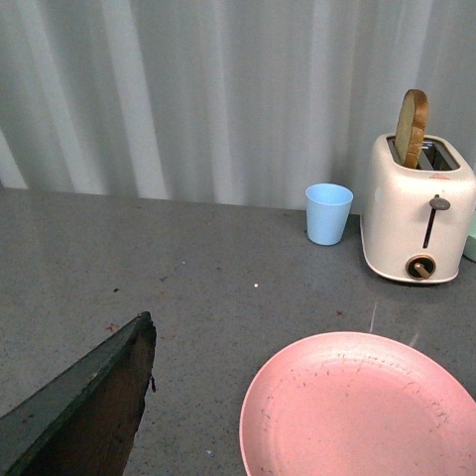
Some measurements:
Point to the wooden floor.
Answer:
I don't see a wooden floor.
